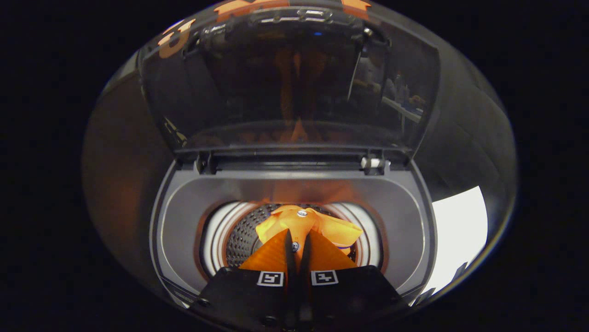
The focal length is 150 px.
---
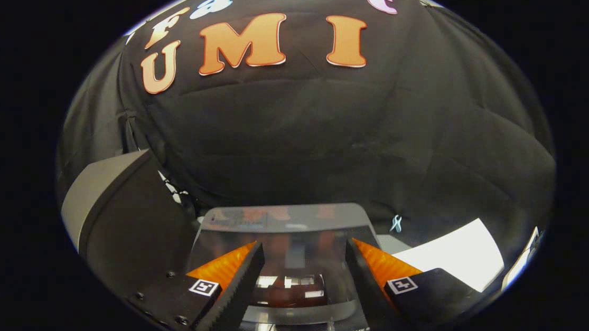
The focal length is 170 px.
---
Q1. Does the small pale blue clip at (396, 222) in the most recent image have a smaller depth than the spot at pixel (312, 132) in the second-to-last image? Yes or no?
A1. No.

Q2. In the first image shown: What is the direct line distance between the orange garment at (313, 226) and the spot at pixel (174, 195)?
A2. 20.5 cm.

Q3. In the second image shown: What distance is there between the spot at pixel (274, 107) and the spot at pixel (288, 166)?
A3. 35.3 cm.

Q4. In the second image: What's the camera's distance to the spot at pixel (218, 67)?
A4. 56.1 cm.

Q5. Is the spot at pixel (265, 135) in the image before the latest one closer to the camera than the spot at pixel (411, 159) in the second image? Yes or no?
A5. Yes.

